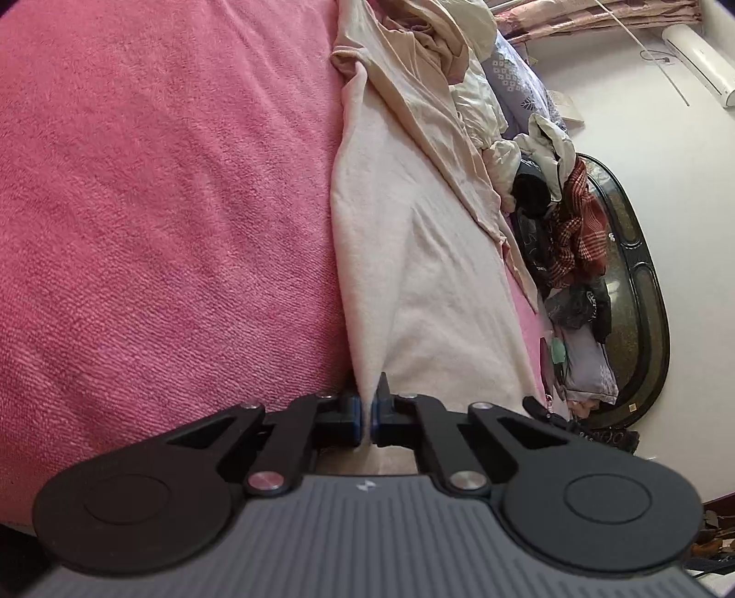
[request] Say the depth of the point at 614,243. Report lengths in cm. Leave out the unit.
[reply] 133.9
[request] which one is more distant the pink bedspread at 161,207 or the beige garment at 414,276
[reply] beige garment
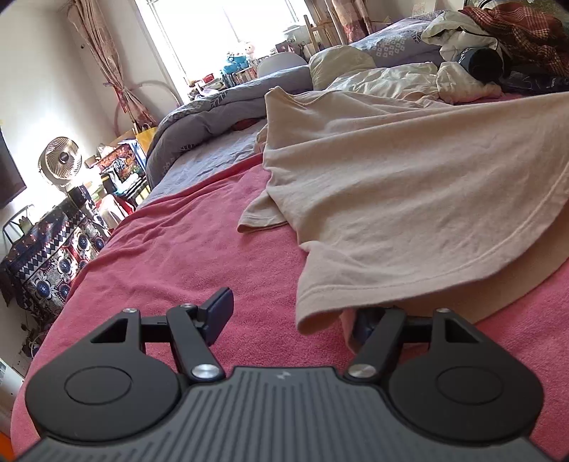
[request] Say the depth of the grey duvet at 199,121. Report lengths in cm. Leave out the unit.
[reply] 92.5
[request] which one is more distant the beige T-shirt at 384,185 or the fan at 62,162
[reply] fan
